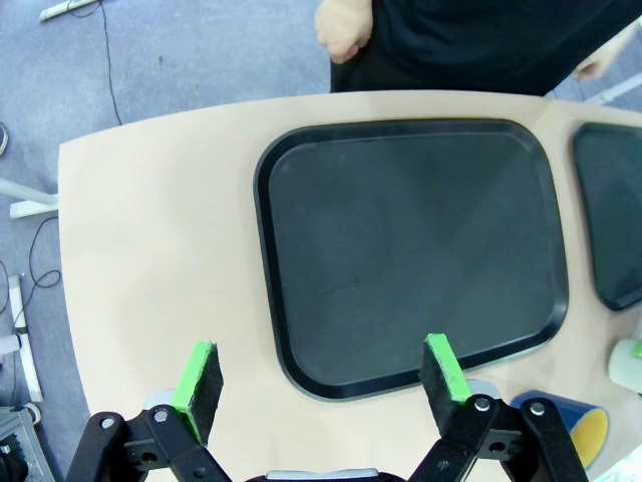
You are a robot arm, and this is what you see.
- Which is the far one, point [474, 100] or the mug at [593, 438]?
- Point [474, 100]
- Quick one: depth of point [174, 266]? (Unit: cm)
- Approximately 32.9cm
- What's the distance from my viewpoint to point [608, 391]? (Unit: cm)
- Approximately 38.8cm
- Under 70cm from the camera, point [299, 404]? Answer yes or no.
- Yes
